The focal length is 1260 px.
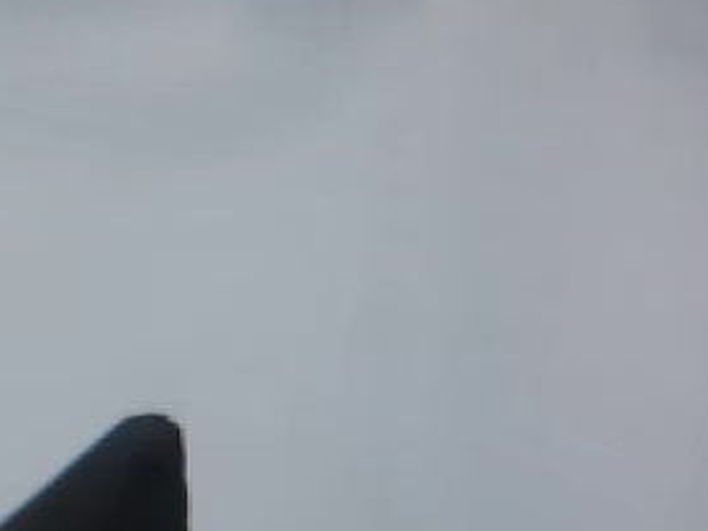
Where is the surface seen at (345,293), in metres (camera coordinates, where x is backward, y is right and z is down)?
(-0.248, -0.002, 0.005)

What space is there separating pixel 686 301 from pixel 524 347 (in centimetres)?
3.4

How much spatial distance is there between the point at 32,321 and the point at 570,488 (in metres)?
0.11

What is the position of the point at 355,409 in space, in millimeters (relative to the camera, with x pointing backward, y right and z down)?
(-254, 0, 28)

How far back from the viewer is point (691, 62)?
234 mm

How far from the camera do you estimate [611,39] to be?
0.765 feet

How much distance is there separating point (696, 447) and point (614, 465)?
0.057 ft

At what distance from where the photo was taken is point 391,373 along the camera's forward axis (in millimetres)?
252

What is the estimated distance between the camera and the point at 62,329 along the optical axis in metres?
0.25

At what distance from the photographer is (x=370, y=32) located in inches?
9.19

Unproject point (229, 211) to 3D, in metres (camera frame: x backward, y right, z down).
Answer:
(-0.243, -0.024, -0.010)

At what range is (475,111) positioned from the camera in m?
0.24

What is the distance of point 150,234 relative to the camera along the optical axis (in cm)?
24.5

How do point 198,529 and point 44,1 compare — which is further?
point 198,529

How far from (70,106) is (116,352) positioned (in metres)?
0.05

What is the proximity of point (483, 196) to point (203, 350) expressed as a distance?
0.203 ft

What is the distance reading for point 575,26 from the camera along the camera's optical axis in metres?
0.23

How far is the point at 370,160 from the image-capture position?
24.0 centimetres
